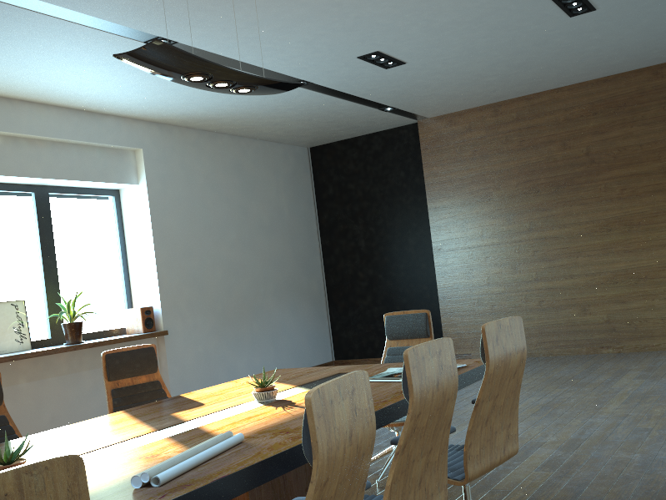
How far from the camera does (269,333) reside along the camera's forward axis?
1110 centimetres

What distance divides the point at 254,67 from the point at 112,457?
5533 mm

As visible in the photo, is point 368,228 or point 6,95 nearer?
point 6,95

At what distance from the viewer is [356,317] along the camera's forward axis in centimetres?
1216

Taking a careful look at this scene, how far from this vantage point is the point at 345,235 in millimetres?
12230

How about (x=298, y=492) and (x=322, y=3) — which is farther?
(x=322, y=3)

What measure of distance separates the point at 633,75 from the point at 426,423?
27.2 ft

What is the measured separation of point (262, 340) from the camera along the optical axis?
10932 millimetres

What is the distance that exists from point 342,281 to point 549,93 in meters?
4.44

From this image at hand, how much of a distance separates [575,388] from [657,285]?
9.15 feet

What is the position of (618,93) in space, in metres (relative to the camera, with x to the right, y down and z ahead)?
(3.80, -2.08, 9.74)

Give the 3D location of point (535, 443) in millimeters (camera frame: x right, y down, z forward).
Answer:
(1537, 1468, 5494)

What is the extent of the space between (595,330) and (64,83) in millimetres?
7269

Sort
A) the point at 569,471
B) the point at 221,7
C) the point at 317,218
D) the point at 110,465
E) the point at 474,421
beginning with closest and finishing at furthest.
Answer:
the point at 110,465
the point at 474,421
the point at 569,471
the point at 221,7
the point at 317,218

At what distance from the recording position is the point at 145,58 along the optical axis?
3633 mm

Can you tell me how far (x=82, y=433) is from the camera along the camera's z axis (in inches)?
145

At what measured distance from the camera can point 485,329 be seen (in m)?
3.36

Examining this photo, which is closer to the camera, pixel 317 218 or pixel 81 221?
pixel 81 221

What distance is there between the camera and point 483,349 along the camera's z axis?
3.38 m

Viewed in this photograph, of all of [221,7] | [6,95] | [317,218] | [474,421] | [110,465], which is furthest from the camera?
[317,218]

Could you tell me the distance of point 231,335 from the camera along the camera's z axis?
10383 millimetres

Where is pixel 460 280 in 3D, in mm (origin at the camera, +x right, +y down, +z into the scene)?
(1921, 465, 11027)

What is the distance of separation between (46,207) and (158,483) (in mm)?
7002
